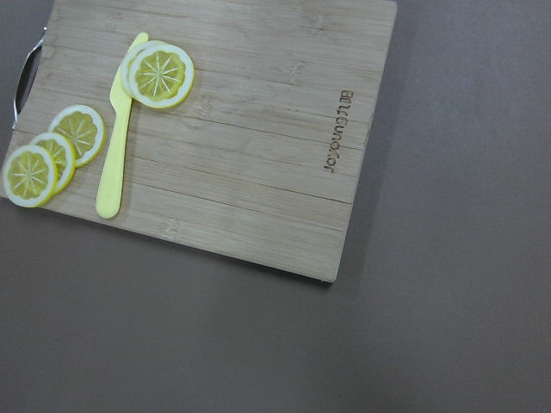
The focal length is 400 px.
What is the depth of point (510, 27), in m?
0.326
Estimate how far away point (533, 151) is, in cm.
31.1
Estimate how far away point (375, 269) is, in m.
0.319
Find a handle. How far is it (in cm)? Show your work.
Position in the image: (109, 191)
Edges: (106, 218), (118, 112)
Size in pixels = sqrt((118 - 106)^2 + (218 - 112)^2) = 107 px
Physical size: about 9.6 cm
Distance from the camera = focal length * physical size / size in pixels = 400 * 9.6 / 107 = 35.9 cm
